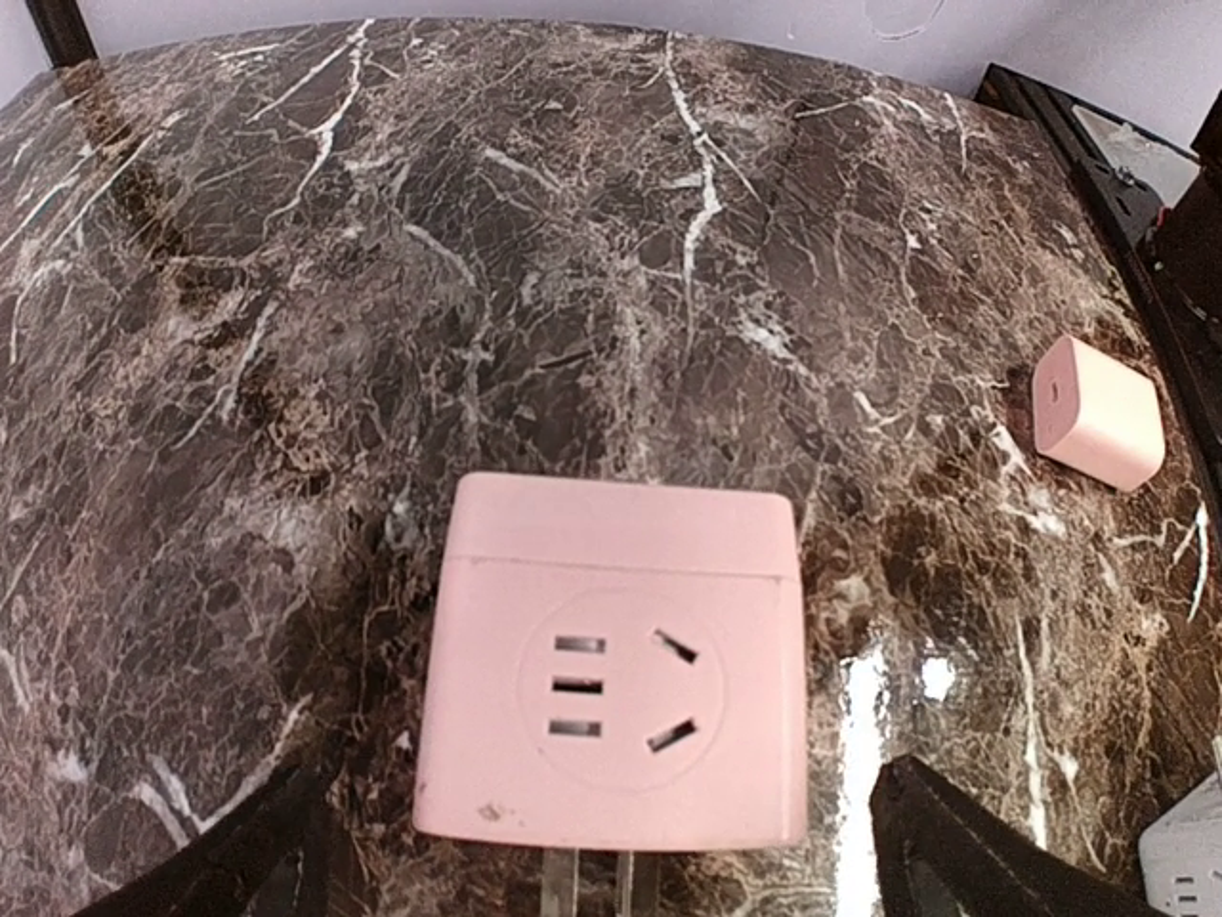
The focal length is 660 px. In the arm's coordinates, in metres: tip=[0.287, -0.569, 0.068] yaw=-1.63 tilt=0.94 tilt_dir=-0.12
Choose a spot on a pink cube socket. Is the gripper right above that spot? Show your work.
Pink cube socket: at (1096, 405)
Spot straight below the gripper: (610, 808)
Offset right in the image ≈ 0.161 m
Offset up in the image ≈ 0.098 m
Image right, in the arm's axes = (cos(yaw), sin(yaw)) = (cos(-1.63), sin(-1.63)) = (-0.059, -0.998)
Image up, in the arm's axes = (-sin(yaw), cos(yaw)) = (0.998, -0.059)
Move = offset right × image right + offset up × image up = 0.161 × (-0.059, -0.998) + 0.098 × (0.998, -0.059) = (0.088, -0.166) m
New position = tip + move = (0.287, -0.569) + (0.088, -0.166) = (0.375, -0.735) m
Distance to move = √(0.088² + (-0.166)²) = 0.188 m
Lined up (within 0.02 m)? 0.188 ≥ 0.02, so no
